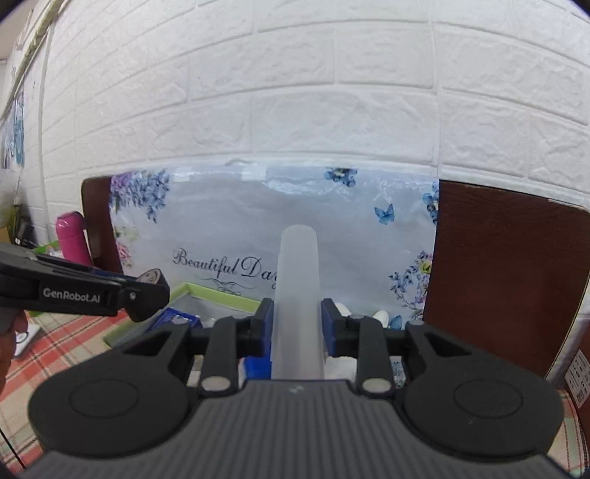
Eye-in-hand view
Length of the straight line joining the brown board @ x=509, y=265 and the frosted plastic case @ x=299, y=295? Reply in plain English. Answer: I get 22cm.
How far apart are the pink bottle @ x=72, y=240 and the spot at pixel x=457, y=180 in real space, point to point? Reply in plain English. Answer: Around 64cm, point to point.
Let me know whether the pink bottle @ x=72, y=240 is farther from the camera than 90cm. Write 1 for yes and 0 for no. Answer: 0
Of the spot at pixel x=457, y=180 and the frosted plastic case @ x=299, y=295, which is a longer way from the camera? Reply in plain English. Answer: The spot at pixel x=457, y=180 is the more distant one.
